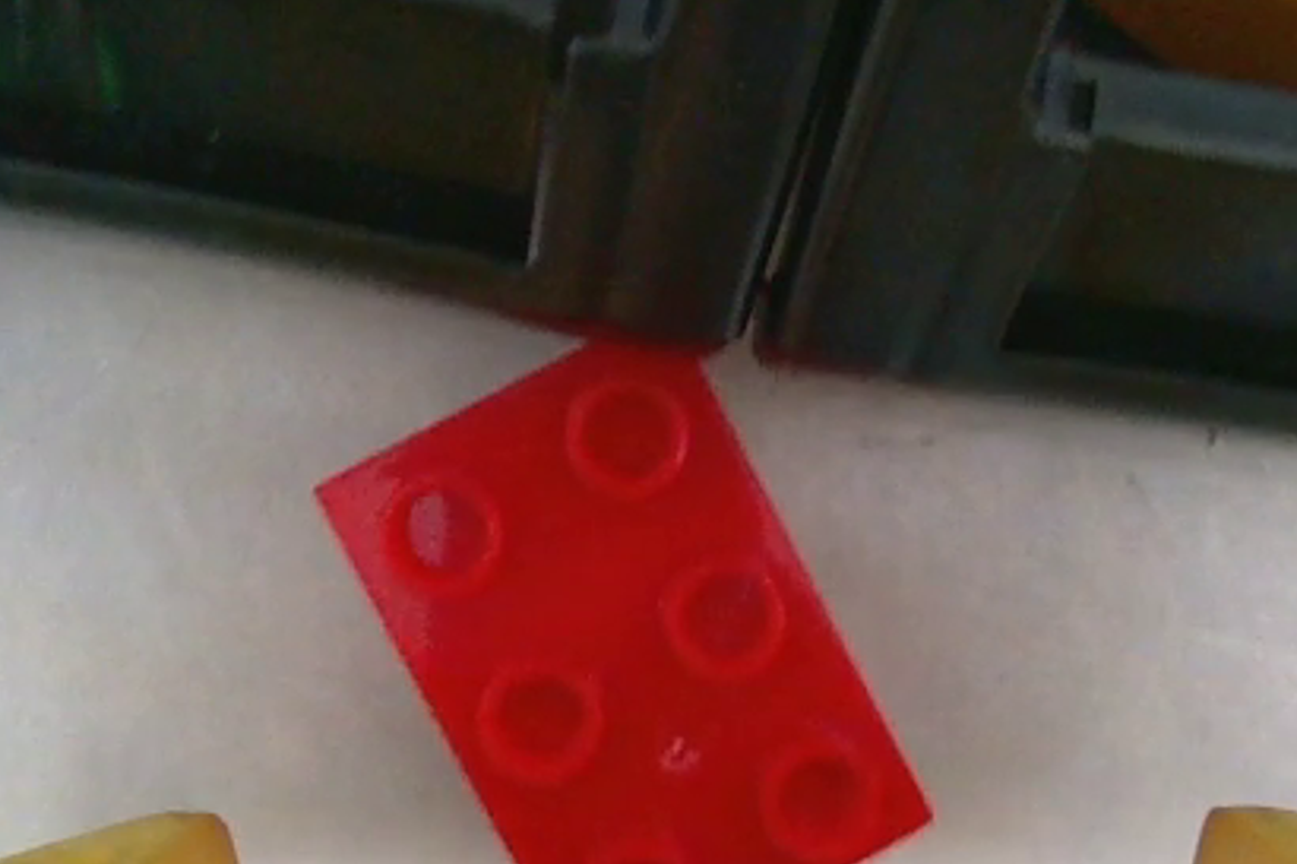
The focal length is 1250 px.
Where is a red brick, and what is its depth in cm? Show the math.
Location: (627, 710)
Opposite edges: (452, 749), (802, 565)
Span in pixels = √((802 - 452)² + (749 - 565)²) = 395 px
Actual span ≈ 3.1 cm
Depth = focal length · actual span / span in pixels = 1250 · 3.1 / 395 = 9.8 cm
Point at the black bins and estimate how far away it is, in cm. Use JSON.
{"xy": [185, 45], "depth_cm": 7.6}
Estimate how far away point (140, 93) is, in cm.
8.0
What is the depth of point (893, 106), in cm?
7.1
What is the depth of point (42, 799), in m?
0.11
